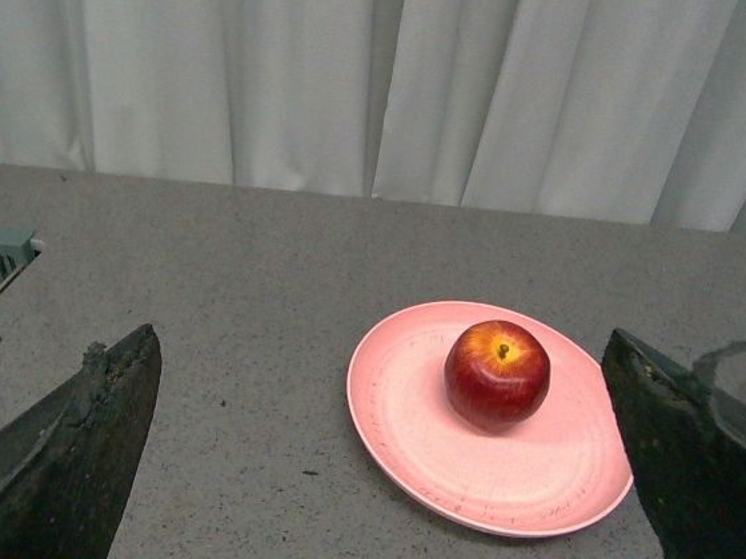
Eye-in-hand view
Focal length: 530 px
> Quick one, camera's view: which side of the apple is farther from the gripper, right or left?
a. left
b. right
b. right
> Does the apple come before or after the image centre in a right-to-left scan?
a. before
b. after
a. before
